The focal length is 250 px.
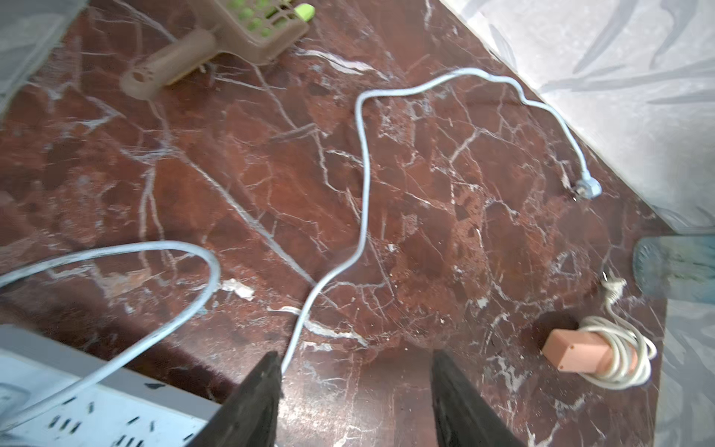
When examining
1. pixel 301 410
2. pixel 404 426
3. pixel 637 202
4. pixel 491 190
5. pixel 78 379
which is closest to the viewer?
pixel 78 379

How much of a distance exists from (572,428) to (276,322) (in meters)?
0.549

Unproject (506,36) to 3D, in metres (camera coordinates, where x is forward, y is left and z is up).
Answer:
(0.430, -0.259, 0.299)

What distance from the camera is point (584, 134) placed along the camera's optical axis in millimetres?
519

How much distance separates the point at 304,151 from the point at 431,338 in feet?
0.922

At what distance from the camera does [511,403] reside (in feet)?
1.269

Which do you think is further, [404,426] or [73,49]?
[404,426]

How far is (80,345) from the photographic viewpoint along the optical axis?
209 millimetres

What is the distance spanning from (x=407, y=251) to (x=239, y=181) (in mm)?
218

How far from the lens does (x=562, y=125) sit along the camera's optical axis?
1.501 ft

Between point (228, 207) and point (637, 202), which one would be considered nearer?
point (228, 207)

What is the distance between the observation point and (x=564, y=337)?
39.2 centimetres

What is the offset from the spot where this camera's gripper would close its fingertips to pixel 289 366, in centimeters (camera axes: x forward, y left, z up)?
(17.5, 7.1, -9.6)

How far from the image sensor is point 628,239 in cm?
54.8

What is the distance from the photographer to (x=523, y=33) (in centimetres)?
41.6

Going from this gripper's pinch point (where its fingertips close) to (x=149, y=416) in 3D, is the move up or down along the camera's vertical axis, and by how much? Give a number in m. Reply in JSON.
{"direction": "down", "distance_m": 0.089}

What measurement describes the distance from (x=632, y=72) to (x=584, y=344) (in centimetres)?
41.8

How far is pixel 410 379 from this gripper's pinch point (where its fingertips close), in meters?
0.277

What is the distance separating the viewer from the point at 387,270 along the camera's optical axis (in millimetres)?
322

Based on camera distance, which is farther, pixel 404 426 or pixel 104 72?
pixel 404 426

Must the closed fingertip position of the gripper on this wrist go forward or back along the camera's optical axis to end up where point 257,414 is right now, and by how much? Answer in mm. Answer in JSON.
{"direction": "back", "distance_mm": 21}

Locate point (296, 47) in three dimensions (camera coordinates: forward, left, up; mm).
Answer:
(296, 70, 194)

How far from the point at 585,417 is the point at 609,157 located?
0.492 m

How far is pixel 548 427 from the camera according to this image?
1.359ft

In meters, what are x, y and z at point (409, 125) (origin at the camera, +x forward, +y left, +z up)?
(0.350, -0.075, 0.127)

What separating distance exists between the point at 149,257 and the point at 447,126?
0.394 m

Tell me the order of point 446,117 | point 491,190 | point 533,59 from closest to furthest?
point 446,117 < point 491,190 < point 533,59
